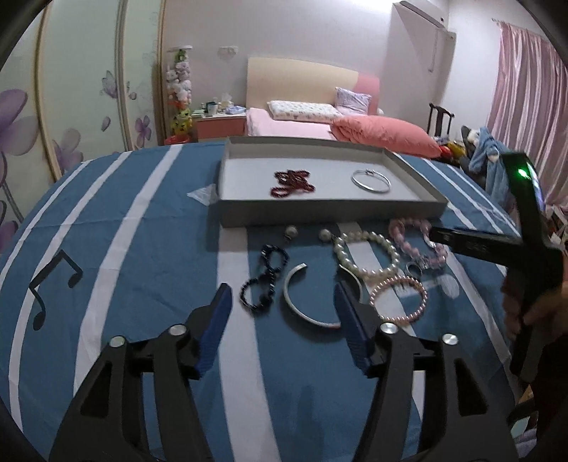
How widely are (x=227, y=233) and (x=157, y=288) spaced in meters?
0.089

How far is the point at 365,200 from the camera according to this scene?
0.227 meters

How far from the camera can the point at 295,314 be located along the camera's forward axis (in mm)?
158

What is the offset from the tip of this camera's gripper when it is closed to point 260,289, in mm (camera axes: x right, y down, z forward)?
(-19, 13, 42)

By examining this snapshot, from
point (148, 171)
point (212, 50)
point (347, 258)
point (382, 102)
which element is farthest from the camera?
point (382, 102)

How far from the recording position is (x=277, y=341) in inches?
5.54

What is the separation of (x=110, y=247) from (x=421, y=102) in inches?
131.29

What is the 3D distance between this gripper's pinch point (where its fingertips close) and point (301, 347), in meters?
0.050

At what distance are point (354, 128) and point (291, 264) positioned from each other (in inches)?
50.60

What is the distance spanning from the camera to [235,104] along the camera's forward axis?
6.242 ft

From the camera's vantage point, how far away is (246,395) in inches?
4.29

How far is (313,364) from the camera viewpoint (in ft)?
0.424

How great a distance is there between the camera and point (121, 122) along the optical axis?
1.029m

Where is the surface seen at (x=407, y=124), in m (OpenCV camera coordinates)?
(0.889, -0.760, 1.247)

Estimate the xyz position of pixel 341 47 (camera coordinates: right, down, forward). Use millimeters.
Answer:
(610, -1920, 1642)

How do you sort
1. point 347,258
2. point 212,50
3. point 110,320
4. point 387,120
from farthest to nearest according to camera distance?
point 212,50 > point 387,120 > point 347,258 > point 110,320

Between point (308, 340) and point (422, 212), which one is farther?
point (422, 212)

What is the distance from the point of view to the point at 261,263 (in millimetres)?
193

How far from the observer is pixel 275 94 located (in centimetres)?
185.8

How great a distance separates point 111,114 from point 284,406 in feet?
5.080

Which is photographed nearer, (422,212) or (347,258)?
(347,258)

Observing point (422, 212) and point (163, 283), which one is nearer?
point (163, 283)

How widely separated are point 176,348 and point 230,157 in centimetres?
33.4

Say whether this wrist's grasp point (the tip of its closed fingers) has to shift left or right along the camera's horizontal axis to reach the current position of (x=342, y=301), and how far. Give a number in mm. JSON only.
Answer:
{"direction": "right", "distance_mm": 29}

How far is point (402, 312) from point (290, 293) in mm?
102

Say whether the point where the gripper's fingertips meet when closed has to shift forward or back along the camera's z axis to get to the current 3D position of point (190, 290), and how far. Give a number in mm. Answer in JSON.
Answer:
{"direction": "forward", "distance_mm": 32}

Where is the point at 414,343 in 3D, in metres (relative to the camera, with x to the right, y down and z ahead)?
(0.051, 0.044, 0.065)
